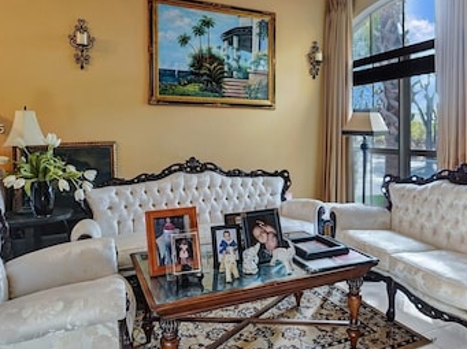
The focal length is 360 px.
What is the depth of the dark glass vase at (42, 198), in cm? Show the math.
Opposite edges: (42, 181), (42, 216)
Real size ~ 29.6 cm
Size in pixels = 216 - 181 = 35 px
Depth = focal length * real size / size in pixels = 360 * 29.6 / 35 = 304.5 cm
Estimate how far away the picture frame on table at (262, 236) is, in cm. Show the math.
Opposite edges: (255, 210), (268, 261)
Real size ~ 32.1 cm
Size in pixels = sqrt((268 - 255)**2 + (261 - 210)**2) = 53 px
Depth = focal length * real size / size in pixels = 360 * 32.1 / 53 = 218.0 cm
